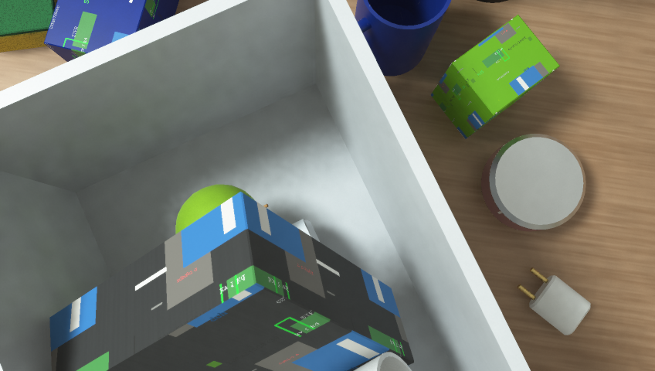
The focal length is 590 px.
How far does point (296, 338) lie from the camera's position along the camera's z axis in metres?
0.348

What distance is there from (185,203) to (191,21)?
0.154m

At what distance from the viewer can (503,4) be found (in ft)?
1.880

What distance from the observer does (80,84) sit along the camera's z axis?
1.132 feet

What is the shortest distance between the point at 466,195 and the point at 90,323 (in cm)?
34.0

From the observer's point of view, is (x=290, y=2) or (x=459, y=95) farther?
(x=459, y=95)

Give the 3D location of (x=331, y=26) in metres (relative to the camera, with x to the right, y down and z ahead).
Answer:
(0.003, -0.098, 0.365)

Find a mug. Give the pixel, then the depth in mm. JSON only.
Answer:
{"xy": [398, 39], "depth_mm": 471}

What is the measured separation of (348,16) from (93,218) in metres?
0.325

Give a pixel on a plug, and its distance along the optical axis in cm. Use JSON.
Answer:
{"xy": [558, 303], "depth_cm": 52.1}

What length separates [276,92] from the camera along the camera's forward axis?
527 millimetres

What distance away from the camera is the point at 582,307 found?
0.521m

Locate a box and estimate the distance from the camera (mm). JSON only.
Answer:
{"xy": [493, 76], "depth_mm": 468}

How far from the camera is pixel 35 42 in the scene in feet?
1.794

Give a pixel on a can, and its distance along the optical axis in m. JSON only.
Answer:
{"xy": [533, 182], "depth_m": 0.516}

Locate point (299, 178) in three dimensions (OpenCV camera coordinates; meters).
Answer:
(-0.026, -0.006, 0.545)

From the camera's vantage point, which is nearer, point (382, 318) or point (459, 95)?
point (382, 318)

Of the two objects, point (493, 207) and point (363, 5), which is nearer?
point (363, 5)

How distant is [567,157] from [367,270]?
0.661 ft

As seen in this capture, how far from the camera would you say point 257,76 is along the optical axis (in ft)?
1.535

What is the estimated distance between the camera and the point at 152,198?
541 mm
